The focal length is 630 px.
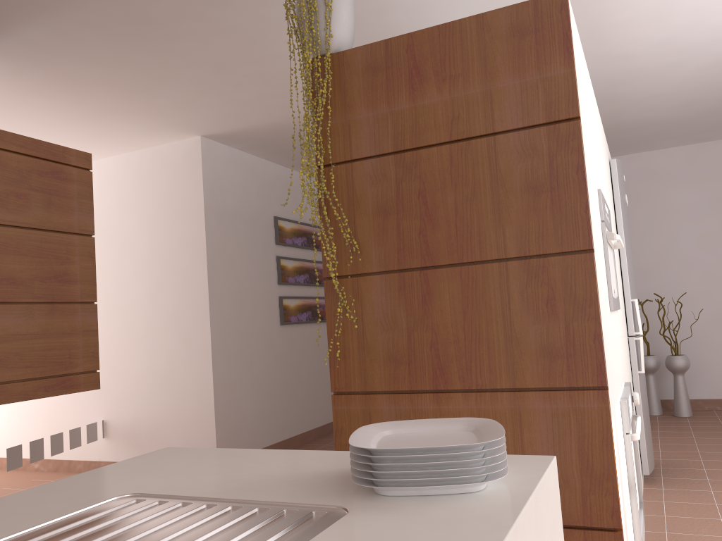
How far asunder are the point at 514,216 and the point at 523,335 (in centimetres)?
37

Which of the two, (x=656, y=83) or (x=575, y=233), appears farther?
(x=656, y=83)

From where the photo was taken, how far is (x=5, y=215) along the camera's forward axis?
274 cm

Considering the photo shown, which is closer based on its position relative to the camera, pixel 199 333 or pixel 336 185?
pixel 336 185

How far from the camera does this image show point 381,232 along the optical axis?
2118mm

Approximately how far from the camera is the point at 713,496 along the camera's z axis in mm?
3264

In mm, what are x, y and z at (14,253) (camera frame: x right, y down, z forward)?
(-1530, -73, 2761)

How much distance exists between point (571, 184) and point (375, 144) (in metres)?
0.67

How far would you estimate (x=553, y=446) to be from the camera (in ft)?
6.08

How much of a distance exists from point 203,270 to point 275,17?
84.3 inches

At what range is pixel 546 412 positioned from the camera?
1.87m

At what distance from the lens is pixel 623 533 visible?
1795 millimetres

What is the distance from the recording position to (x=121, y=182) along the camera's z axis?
4.94 m

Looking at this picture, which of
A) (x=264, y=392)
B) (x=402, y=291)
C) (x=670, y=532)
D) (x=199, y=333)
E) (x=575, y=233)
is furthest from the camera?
(x=264, y=392)

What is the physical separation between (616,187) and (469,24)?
6.71 ft

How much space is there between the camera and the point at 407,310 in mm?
2066

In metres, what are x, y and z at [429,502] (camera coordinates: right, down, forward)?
(0.09, 0.30, 0.82)

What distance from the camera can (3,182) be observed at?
9.02 ft

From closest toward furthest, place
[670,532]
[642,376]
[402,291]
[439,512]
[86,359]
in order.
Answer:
[439,512] → [402,291] → [670,532] → [86,359] → [642,376]

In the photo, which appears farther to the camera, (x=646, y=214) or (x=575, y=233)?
(x=646, y=214)

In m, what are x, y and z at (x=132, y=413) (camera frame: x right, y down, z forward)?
(-1.75, 1.09, 4.79)

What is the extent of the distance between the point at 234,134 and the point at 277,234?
1.08 m

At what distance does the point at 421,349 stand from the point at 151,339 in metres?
3.24
